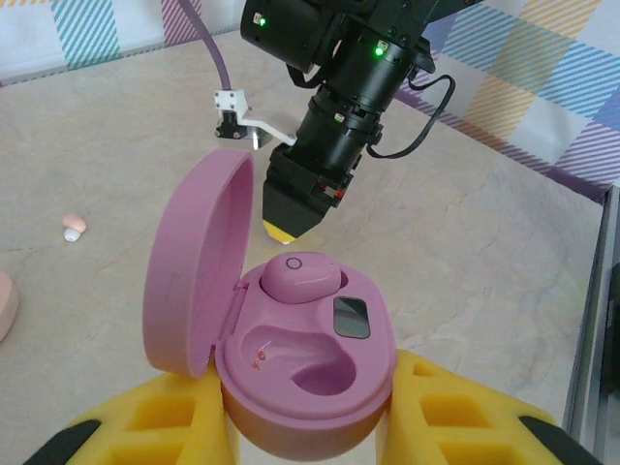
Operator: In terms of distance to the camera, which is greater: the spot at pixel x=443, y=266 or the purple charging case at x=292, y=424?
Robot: the spot at pixel x=443, y=266
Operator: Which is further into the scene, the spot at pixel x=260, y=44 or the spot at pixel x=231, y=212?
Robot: the spot at pixel x=260, y=44
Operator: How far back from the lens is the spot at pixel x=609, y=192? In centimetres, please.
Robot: 61 centimetres
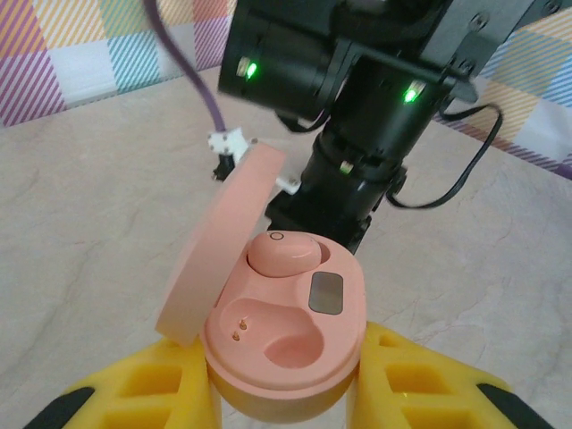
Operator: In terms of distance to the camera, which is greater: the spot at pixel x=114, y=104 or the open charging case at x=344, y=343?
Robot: the spot at pixel x=114, y=104
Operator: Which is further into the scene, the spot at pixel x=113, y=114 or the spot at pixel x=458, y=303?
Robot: the spot at pixel x=113, y=114
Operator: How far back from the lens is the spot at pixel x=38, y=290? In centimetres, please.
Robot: 31 centimetres
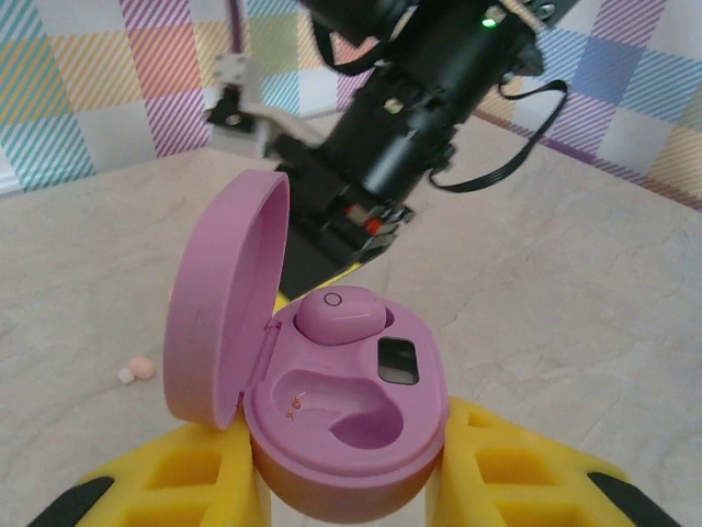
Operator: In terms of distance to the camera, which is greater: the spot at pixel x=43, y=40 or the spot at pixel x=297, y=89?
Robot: the spot at pixel x=297, y=89
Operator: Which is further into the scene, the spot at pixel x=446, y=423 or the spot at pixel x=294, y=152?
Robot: the spot at pixel x=294, y=152
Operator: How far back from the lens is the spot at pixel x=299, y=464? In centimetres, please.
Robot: 7 centimetres
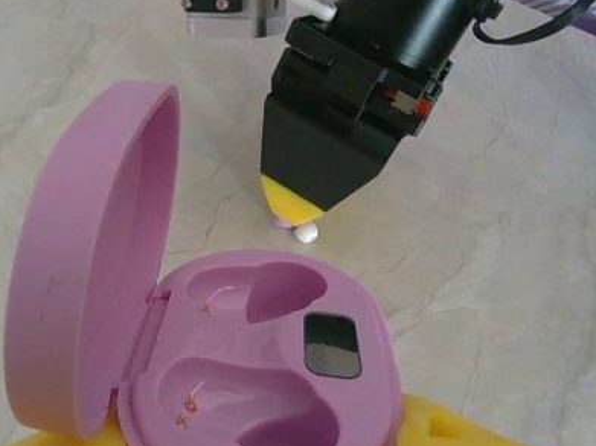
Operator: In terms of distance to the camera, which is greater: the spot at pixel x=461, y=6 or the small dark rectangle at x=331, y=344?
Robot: the spot at pixel x=461, y=6
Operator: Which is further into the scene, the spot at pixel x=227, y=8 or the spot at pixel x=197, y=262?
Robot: the spot at pixel x=227, y=8
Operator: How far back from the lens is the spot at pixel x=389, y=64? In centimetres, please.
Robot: 25 centimetres
